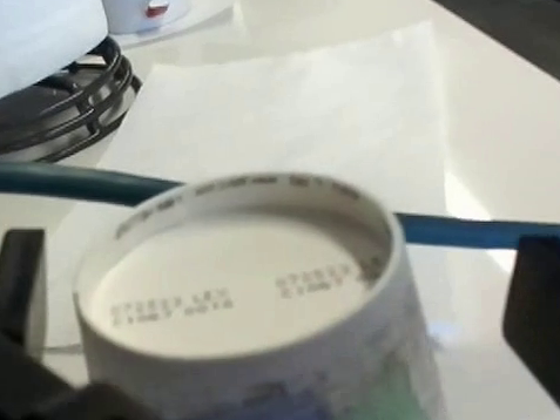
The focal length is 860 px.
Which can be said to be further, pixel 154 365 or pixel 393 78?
pixel 393 78

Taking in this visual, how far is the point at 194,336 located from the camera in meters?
0.15

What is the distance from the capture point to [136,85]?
1.829 ft

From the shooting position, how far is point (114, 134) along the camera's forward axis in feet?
1.66

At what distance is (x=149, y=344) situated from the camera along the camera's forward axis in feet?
0.48

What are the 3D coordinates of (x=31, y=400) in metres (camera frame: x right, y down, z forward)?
(-0.028, 0.022, 0.095)

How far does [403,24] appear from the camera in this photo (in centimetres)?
57.9

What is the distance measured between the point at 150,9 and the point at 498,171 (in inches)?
13.39

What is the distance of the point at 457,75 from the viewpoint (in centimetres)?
49.7

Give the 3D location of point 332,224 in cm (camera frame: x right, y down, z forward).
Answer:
(1.0, 0.3, 17.2)

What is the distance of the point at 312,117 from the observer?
18.70 inches

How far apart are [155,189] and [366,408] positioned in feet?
0.30

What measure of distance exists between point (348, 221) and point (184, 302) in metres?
0.04

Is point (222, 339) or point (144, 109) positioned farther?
point (144, 109)

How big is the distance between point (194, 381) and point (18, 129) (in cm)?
36.8

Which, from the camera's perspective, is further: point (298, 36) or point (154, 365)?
point (298, 36)

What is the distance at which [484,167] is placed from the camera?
40.7 cm
